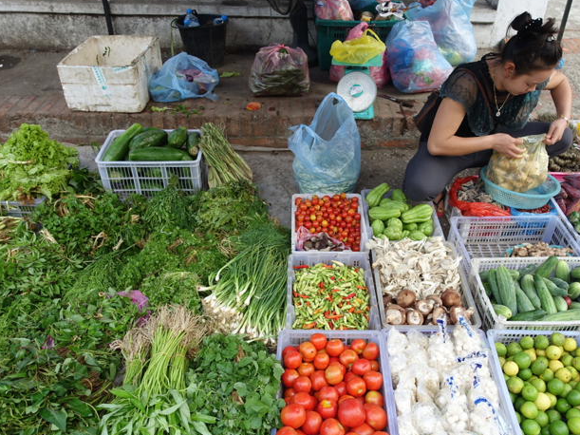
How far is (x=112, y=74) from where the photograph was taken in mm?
4353

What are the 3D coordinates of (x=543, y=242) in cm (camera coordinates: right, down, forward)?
(173, 17, 316)

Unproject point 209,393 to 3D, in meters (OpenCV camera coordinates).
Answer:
(-0.36, 0.78, 2.12)

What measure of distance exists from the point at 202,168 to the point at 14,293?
5.41ft

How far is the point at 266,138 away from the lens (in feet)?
15.1

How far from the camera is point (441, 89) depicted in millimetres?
3072

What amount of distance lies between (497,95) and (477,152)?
0.55m

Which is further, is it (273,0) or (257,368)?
(273,0)

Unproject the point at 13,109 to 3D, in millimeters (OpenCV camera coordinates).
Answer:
(-2591, -1010, 4658)

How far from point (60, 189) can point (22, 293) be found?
0.95 metres

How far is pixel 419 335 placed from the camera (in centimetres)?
249

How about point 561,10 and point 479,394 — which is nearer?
point 479,394

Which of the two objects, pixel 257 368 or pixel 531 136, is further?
pixel 531 136

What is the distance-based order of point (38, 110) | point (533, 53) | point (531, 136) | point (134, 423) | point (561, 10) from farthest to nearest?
point (561, 10), point (38, 110), point (531, 136), point (533, 53), point (134, 423)

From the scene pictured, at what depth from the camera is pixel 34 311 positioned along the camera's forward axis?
2.66m

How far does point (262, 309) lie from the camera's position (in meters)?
2.75

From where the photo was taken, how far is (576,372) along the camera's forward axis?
2.34m

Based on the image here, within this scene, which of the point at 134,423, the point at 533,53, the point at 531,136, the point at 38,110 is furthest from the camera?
the point at 38,110

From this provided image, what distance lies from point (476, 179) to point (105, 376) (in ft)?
9.19

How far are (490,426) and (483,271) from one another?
1.12m

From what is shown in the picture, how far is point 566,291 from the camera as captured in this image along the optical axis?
2614 mm

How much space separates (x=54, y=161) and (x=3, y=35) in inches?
126

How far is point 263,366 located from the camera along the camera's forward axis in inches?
86.8
